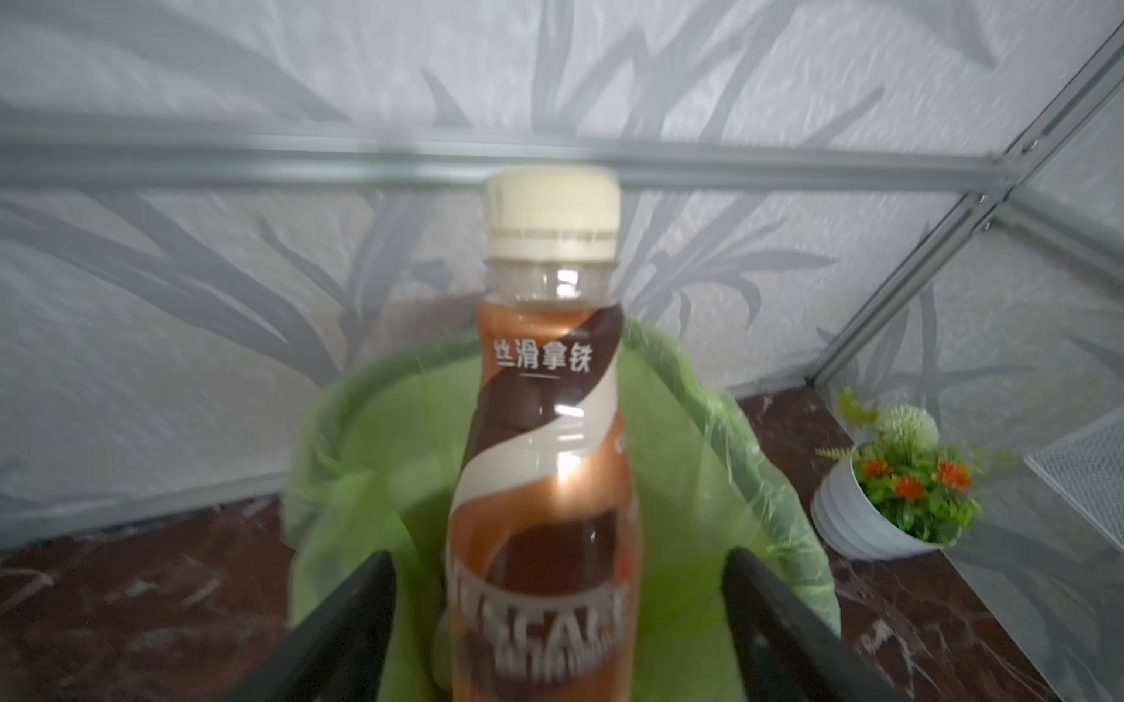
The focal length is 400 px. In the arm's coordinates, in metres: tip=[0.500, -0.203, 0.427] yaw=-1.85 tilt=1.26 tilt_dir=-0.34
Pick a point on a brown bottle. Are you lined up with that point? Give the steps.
Brown bottle: at (548, 463)
Going straight down, the gripper lands: below the image
Error right in the image ≈ -0.004 m
Error up in the image ≈ 0.024 m
Image right, in the arm's axes = (cos(yaw), sin(yaw)) = (cos(-1.85), sin(-1.85)) = (-0.276, -0.961)
Image up, in the arm's axes = (-sin(yaw), cos(yaw)) = (0.961, -0.276)
Move = error right · image right + error up · image up = -0.004 · (-0.276, -0.961) + 0.024 · (0.961, -0.276) = (0.024, -0.003) m
Target = tip + move = (0.500, -0.203) + (0.024, -0.003) = (0.524, -0.206) m
Length of the move = √(0.024² + (-0.003)²) = 0.024 m
Lined up (within 0.02 m)? 0.024 ≥ 0.02, so no
